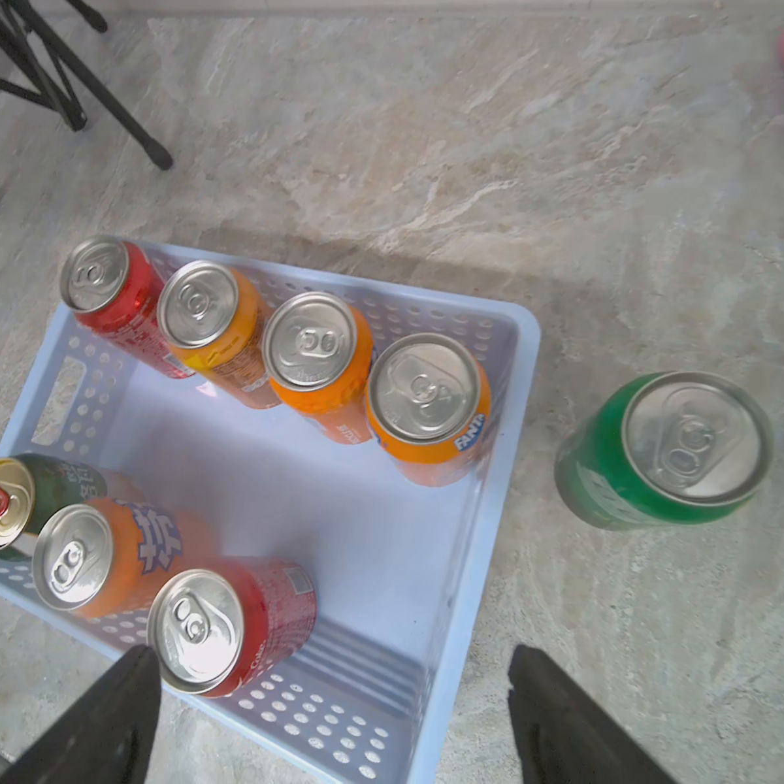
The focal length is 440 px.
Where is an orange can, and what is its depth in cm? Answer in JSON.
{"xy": [319, 338], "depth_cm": 24.2}
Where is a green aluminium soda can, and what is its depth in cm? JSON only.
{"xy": [668, 458], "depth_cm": 18.7}
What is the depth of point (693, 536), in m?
0.271
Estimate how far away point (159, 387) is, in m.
0.402
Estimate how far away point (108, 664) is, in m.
0.355
